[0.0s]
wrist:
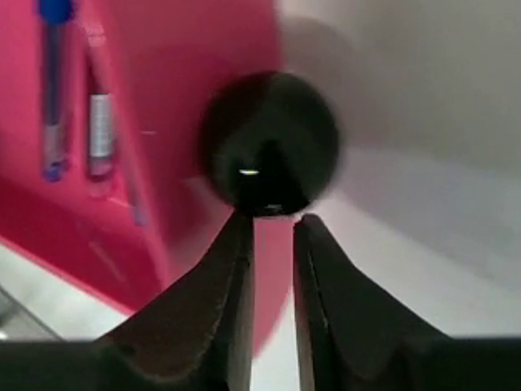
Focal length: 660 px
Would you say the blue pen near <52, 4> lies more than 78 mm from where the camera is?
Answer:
yes
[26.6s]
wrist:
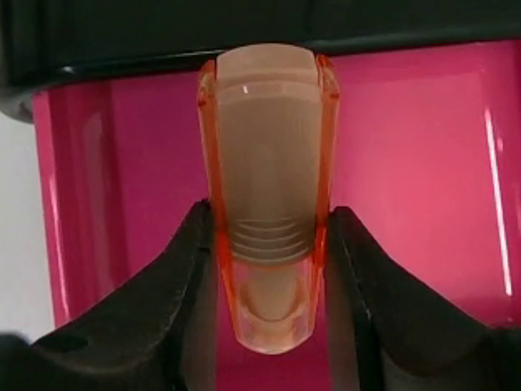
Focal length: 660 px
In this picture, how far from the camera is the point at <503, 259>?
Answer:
237 mm
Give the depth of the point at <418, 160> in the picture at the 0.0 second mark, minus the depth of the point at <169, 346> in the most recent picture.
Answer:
66 mm
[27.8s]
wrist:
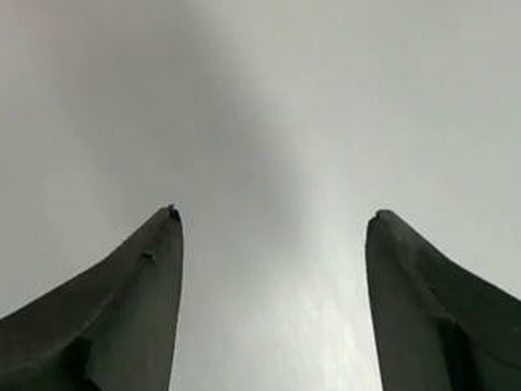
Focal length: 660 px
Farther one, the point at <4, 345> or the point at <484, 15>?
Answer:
the point at <484, 15>
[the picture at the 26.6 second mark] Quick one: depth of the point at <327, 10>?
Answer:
182 mm
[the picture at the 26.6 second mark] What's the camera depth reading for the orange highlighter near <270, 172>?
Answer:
122 mm
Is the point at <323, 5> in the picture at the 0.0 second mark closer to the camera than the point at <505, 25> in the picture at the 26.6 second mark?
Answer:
yes
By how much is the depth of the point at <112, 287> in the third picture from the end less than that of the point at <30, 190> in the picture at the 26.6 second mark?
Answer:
120 mm
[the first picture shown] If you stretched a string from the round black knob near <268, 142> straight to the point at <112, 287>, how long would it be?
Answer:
131 mm
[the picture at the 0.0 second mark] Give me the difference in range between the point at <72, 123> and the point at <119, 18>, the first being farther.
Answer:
108 mm
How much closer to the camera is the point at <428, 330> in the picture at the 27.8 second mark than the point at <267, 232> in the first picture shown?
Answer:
61 mm
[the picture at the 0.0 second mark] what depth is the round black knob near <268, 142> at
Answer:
113 mm
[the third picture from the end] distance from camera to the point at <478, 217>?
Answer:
144 mm
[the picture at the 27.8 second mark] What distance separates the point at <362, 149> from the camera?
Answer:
386 mm
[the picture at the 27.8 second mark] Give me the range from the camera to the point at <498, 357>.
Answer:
67 mm
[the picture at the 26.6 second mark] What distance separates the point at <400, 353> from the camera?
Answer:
71 mm
